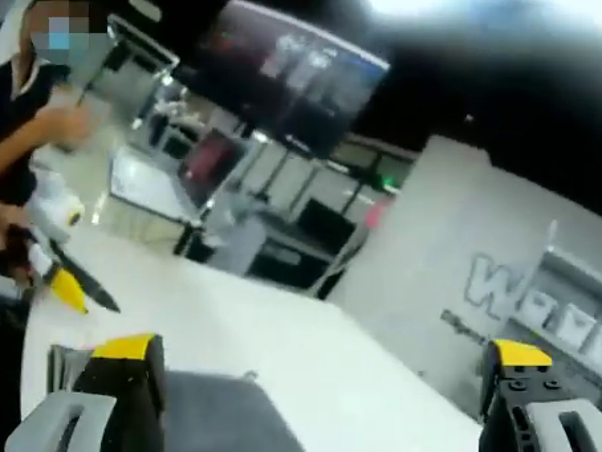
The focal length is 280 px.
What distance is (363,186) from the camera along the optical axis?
4103mm

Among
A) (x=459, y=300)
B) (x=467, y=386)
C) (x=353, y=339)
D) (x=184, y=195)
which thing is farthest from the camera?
(x=459, y=300)

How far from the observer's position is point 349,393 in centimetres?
60.8

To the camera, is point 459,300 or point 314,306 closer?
point 314,306

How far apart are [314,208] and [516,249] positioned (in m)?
2.780

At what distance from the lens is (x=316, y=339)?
2.681 ft

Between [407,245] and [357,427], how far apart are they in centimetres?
249.6

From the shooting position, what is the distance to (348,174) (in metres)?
4.346

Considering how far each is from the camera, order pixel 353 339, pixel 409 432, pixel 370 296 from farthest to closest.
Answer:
1. pixel 370 296
2. pixel 353 339
3. pixel 409 432

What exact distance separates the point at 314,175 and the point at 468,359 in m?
3.634

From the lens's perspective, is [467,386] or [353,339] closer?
[353,339]

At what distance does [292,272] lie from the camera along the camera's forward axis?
2783 mm

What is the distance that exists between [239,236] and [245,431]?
2291mm

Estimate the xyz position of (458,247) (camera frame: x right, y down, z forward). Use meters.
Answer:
(1.561, 0.227, 2.492)

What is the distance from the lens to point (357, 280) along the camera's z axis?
2.936m

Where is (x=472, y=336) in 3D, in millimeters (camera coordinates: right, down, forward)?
(1579, 1050, 2122)

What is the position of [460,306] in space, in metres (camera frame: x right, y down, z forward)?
(1.511, 0.792, 2.297)

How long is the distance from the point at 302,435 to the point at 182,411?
8.82 inches

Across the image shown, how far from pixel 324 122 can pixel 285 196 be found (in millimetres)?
4237

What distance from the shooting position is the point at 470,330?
215.7 centimetres

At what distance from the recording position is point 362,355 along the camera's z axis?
88.5cm

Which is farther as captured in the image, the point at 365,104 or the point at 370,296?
the point at 370,296

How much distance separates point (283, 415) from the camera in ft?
1.372
